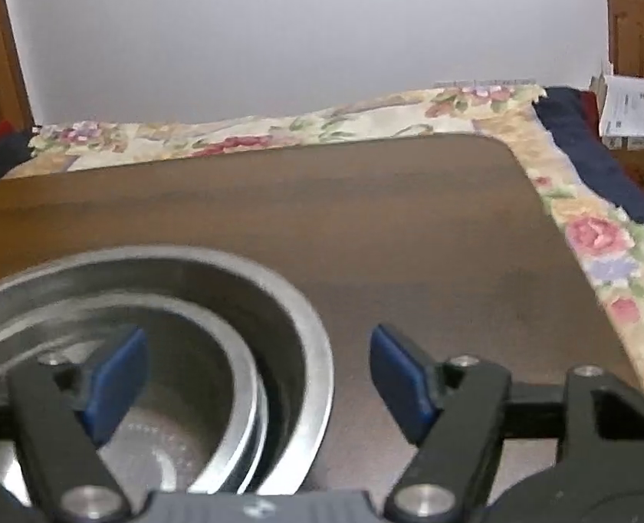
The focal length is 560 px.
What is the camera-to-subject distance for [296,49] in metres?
2.067

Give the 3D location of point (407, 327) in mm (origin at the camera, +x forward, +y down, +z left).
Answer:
(254, 30, -39)

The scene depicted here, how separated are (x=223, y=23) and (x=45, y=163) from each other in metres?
1.061

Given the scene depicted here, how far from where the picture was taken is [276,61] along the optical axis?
2094mm

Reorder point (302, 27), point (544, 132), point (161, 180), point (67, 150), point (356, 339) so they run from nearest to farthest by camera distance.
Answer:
point (356, 339)
point (161, 180)
point (544, 132)
point (67, 150)
point (302, 27)

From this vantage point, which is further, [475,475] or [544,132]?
[544,132]

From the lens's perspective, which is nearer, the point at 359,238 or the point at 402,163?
the point at 359,238

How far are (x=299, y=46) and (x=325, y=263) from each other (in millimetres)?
1931

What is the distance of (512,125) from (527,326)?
3.512 feet

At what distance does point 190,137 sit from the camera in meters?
1.416

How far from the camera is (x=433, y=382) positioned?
98 millimetres

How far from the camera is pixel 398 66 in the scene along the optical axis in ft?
6.804

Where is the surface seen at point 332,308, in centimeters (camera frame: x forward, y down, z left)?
(27.4, 2.3, -0.5)

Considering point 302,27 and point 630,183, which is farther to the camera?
point 302,27

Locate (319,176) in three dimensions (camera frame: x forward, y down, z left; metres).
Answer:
(0.411, -0.062, 0.002)

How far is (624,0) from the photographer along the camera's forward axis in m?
1.691

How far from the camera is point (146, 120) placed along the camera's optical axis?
2.261 meters

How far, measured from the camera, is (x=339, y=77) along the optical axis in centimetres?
211.4

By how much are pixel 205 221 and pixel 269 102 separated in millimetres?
1915

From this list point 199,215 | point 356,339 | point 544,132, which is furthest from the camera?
point 544,132

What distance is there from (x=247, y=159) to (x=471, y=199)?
0.637 feet

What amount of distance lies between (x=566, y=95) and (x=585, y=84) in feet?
3.091

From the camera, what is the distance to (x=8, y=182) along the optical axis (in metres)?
0.490
